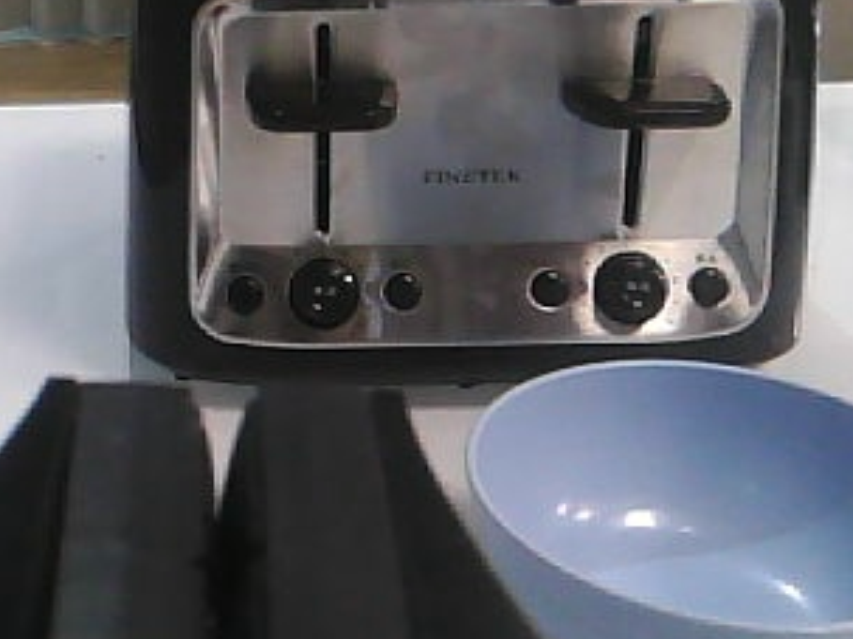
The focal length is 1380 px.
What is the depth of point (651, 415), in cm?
44.0
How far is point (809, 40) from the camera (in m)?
0.498
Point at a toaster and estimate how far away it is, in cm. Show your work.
Pixel: (468, 128)
Edge pixels: (133, 126), (812, 126)
Span in pixels = 812 - 133 = 679 px
Actual span: about 24.8 cm
Depth = focal length * actual span / span in pixels = 1380 * 24.8 / 679 = 50.4 cm
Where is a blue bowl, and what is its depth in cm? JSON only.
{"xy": [724, 541], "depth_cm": 42.9}
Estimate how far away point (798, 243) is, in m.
0.522
